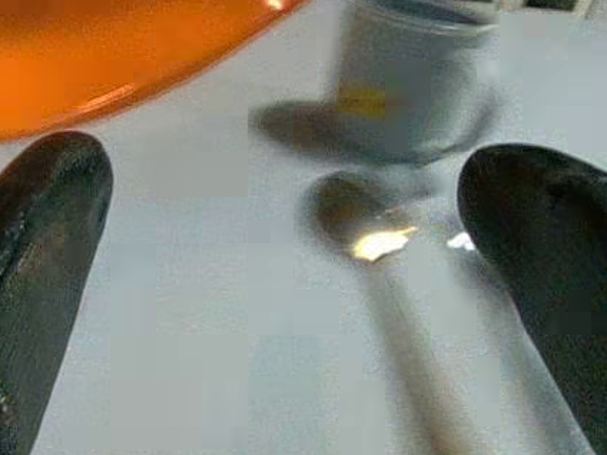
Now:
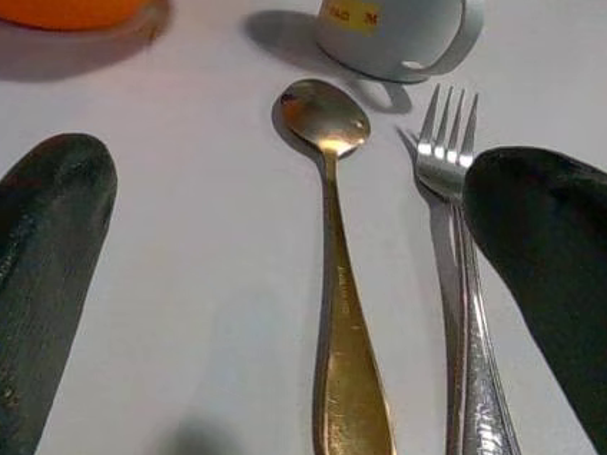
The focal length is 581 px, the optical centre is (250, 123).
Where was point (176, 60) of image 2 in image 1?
[202, 171]
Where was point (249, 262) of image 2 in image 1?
[334, 393]
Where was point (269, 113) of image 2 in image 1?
[301, 215]
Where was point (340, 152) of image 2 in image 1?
[389, 250]
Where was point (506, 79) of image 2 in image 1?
hidden
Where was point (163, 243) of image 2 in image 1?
[243, 386]
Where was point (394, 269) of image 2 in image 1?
[479, 377]
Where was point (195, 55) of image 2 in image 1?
[219, 162]
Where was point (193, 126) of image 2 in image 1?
[238, 243]
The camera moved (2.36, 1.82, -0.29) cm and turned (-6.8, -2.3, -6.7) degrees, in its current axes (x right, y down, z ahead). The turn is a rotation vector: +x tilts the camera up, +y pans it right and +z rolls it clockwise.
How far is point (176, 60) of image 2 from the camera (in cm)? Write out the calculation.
In image 1: (202, 171)
Lens distortion: small
With the camera's turn undone = (202, 171) rotated by (6.8, 2.3, 6.7) degrees = (224, 98)
Shift in x = 224 - 176 = 48 px
Pixels from centre = 224 - 250 = -26 px
Depth = (focal length * move right - pixels from centre * move ahead) / shift = (581 * 2.36 - (-26) * (-0.29)) / 48 = (1371.16 - 7.54) / 48 = 1363.62 / 48 = 28.4 cm
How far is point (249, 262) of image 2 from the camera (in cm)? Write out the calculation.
In image 1: (334, 393)
Lens distortion: small
With the camera's turn undone = (334, 393) rotated by (6.8, 2.3, 6.7) degrees = (326, 323)
Shift in x = 326 - 249 = 77 px
Pixels from centre = 326 - 250 = 76 px
Depth = (focal length * move right - pixels from centre * move ahead) / shift = (581 * 2.36 - 76 * (-0.29)) / 77 = (1371.16 - (-22.04)) / 77 = 1393.2 / 77 = 18.1 cm
